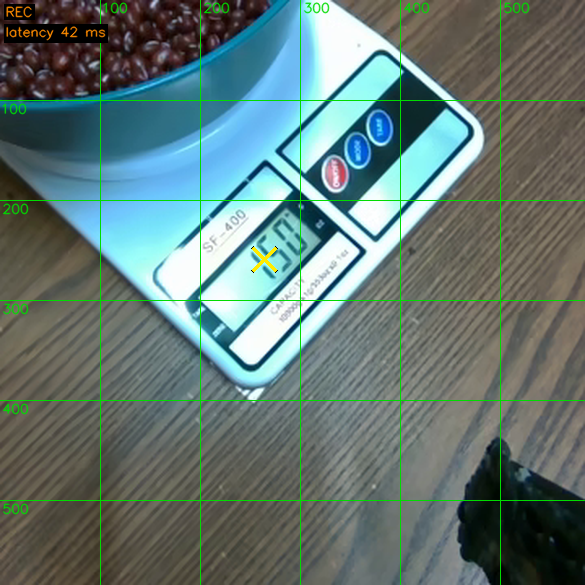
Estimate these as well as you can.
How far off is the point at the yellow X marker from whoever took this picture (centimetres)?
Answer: It's 21.1 cm away.
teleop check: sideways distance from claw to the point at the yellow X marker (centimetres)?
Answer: For the point at the yellow X marker: 1.6 cm right.
